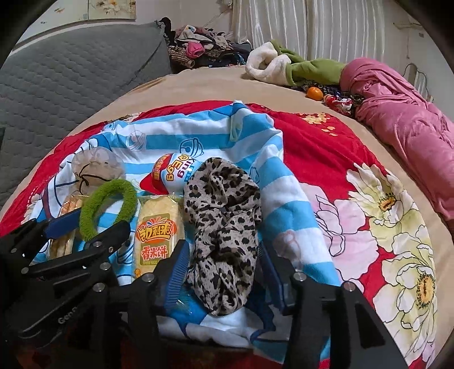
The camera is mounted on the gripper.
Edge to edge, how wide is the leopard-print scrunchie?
I'd say 41 millimeters.

